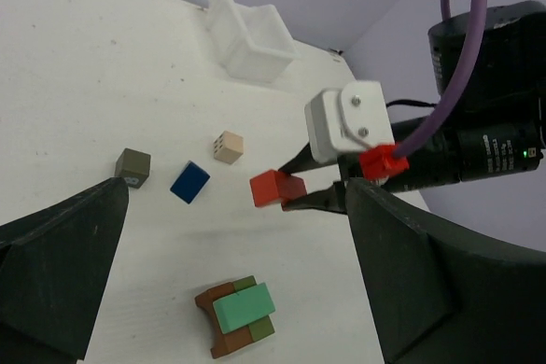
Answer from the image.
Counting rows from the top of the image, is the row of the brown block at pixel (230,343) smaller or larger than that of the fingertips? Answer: Larger.
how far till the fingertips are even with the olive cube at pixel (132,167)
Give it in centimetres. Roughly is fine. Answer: Approximately 15 cm.
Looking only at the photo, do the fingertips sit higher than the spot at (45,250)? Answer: Yes.
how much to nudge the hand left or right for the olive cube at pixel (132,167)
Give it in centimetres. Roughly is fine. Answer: Left 12 cm.
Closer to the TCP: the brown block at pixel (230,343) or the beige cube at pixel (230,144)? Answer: The brown block.
